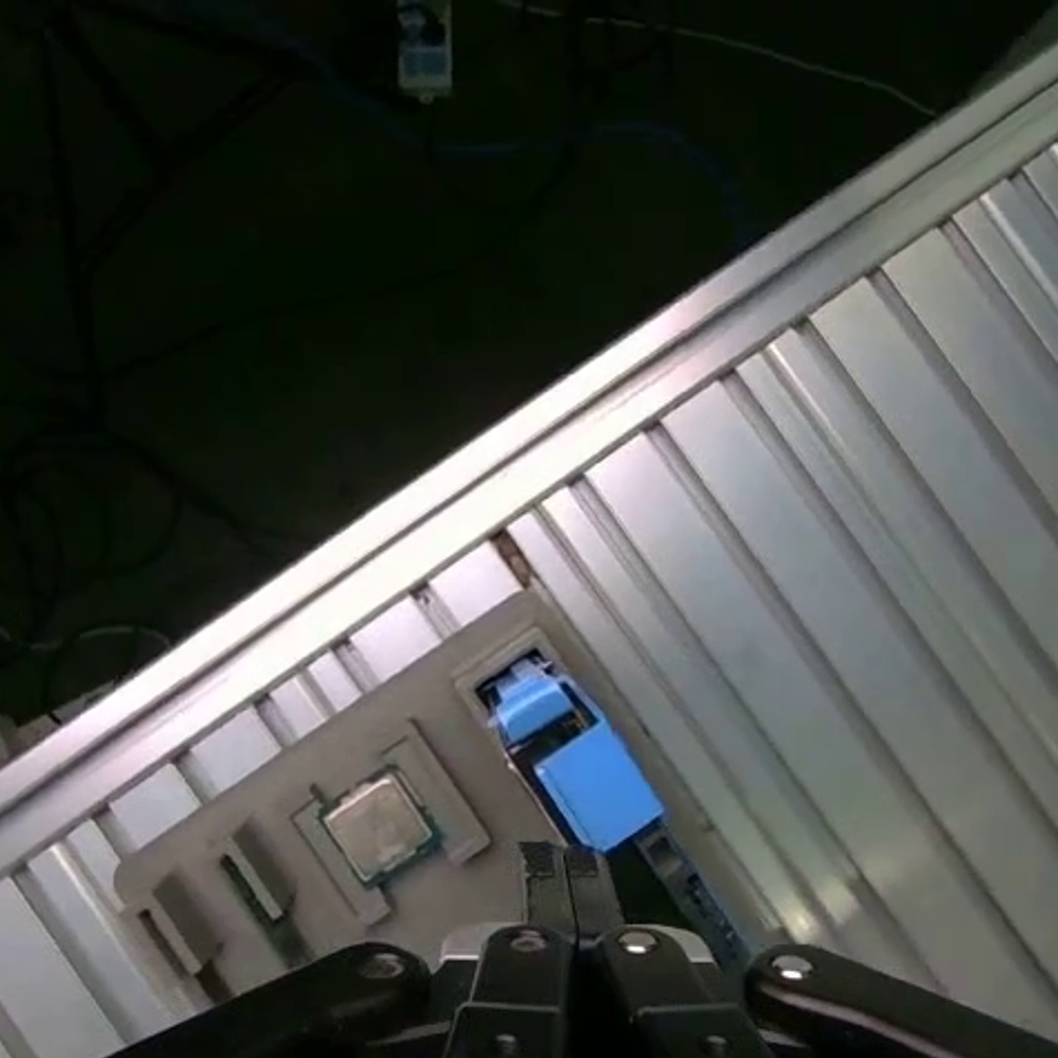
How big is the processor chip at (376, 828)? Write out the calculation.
True size: about 3.4 cm
Endpoints: (341, 852), (414, 804)
Apparent size = sqrt((414 - 341)^2 + (852 - 804)^2) = 87 px
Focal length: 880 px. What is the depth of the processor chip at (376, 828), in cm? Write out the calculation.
Distance from the camera = focal length * true size / apparent size = 880 * 3.4 / 87 = 34.4 cm
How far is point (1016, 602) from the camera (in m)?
0.375
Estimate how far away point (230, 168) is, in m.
1.200
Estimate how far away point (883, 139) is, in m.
1.247
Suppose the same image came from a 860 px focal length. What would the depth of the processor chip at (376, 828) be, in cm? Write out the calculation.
Distance from the camera = focal length * true size / apparent size = 860 * 3.4 / 87 = 33.6 cm
